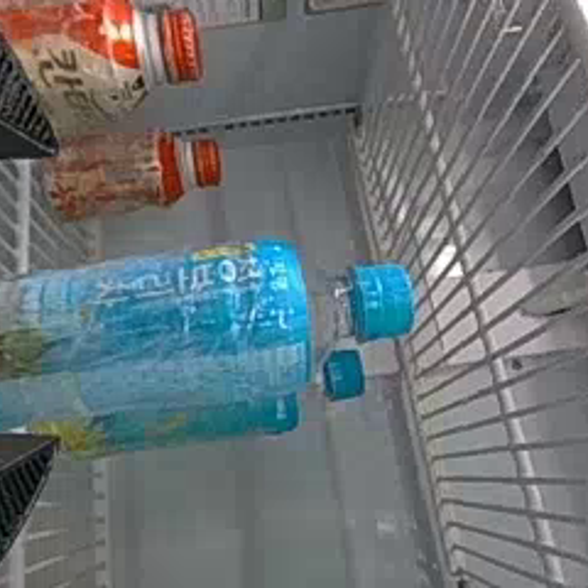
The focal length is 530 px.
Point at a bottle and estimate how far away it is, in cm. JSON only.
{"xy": [113, 175], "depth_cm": 38.8}
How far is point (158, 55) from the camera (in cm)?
28.1
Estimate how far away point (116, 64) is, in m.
0.271
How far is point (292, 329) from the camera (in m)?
0.191
